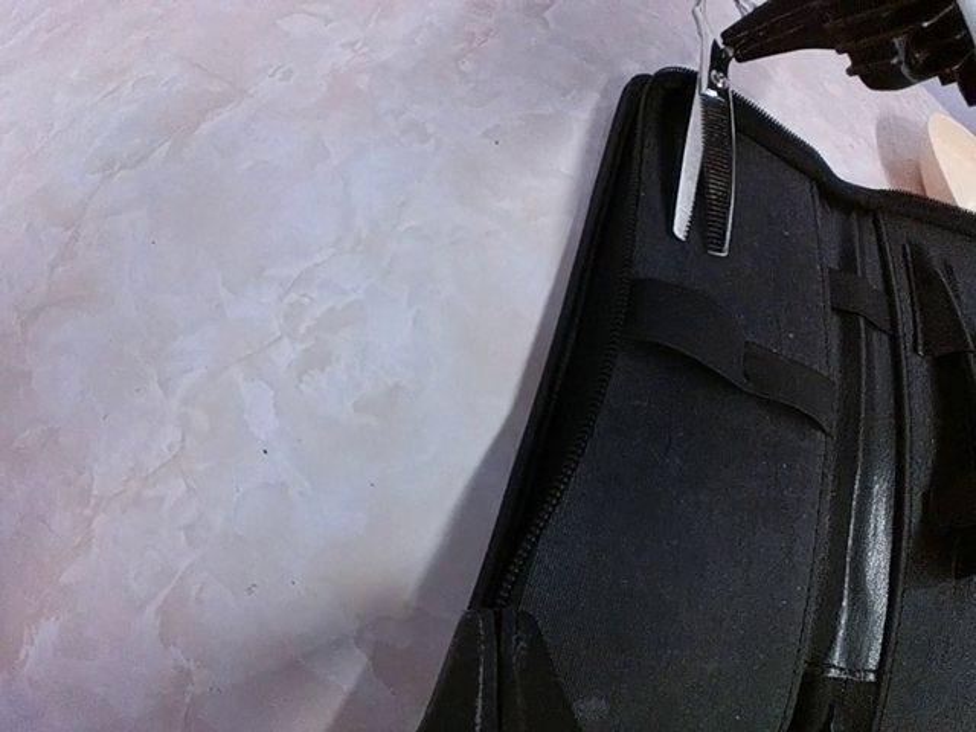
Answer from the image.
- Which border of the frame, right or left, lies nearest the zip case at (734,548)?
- Right.
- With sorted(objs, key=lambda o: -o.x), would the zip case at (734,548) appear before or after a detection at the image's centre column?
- Before.
